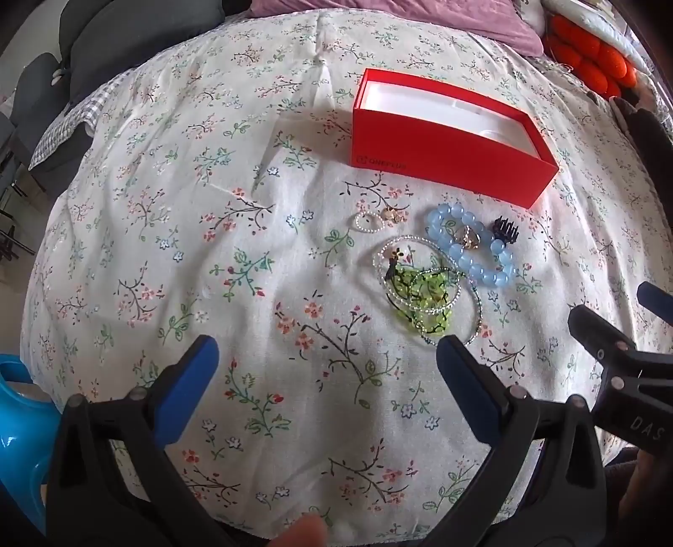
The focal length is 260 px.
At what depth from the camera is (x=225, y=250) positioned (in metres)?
0.17

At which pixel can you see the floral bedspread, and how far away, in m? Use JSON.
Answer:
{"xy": [210, 260], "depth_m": 0.172}

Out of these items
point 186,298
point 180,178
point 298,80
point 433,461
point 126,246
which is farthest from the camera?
point 298,80

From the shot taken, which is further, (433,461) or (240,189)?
(240,189)

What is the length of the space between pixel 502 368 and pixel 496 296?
0.05m

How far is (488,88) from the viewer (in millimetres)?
265

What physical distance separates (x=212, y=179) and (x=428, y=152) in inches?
7.18

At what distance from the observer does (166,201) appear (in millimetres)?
202

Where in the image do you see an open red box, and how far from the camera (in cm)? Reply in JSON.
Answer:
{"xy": [446, 162], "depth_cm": 17.7}

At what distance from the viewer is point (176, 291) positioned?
0.541 feet

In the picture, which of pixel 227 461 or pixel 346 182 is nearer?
pixel 227 461

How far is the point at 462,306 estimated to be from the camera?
158 millimetres

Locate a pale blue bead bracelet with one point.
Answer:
(471, 248)

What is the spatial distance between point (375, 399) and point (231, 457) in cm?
9.6

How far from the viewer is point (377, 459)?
0.378 feet

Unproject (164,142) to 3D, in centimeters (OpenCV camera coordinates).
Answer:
(-19.8, -15.1, 24.8)

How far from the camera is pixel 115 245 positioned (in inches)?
7.43

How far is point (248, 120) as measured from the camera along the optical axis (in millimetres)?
237

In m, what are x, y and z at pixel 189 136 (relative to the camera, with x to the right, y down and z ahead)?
(-0.156, -0.147, 0.240)

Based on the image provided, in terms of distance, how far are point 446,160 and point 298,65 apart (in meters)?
0.26

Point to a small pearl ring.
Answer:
(365,221)
